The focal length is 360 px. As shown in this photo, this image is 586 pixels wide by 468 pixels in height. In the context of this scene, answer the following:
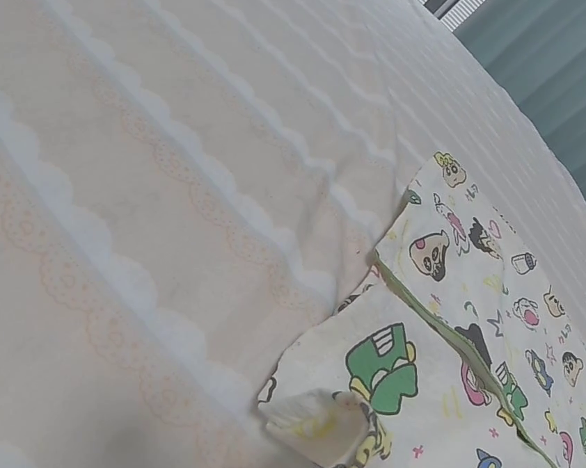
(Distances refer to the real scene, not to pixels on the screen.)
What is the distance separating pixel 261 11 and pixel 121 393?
0.382 meters

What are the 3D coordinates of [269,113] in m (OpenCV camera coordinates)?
(-0.017, -0.087, 0.261)

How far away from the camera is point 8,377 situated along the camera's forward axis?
100 millimetres

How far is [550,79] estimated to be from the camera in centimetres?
123.2

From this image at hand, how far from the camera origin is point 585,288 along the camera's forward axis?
0.533 meters

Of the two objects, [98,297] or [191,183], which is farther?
[191,183]

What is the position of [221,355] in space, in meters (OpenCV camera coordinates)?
(-0.030, 0.050, 0.145)

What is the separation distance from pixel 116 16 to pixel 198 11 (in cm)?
8.1

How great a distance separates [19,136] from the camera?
150 millimetres

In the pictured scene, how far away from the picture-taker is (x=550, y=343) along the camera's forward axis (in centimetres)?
33.3

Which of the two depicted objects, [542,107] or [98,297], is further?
[542,107]

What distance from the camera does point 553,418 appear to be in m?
0.258

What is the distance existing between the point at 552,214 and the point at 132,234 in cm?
74.7

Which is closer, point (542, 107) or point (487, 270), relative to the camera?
point (487, 270)

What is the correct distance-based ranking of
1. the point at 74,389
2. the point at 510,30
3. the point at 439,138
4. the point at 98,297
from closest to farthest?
the point at 74,389 → the point at 98,297 → the point at 439,138 → the point at 510,30

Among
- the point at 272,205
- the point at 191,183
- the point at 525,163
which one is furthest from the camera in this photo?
the point at 525,163

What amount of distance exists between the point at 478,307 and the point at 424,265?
69 millimetres

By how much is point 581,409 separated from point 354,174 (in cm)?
36.5

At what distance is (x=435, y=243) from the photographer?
0.286 meters

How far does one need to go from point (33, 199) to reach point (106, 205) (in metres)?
0.032

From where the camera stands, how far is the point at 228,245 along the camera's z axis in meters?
0.179

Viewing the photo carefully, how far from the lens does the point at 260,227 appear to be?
0.196 m

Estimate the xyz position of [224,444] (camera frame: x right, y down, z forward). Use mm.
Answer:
(-28, 80, 124)
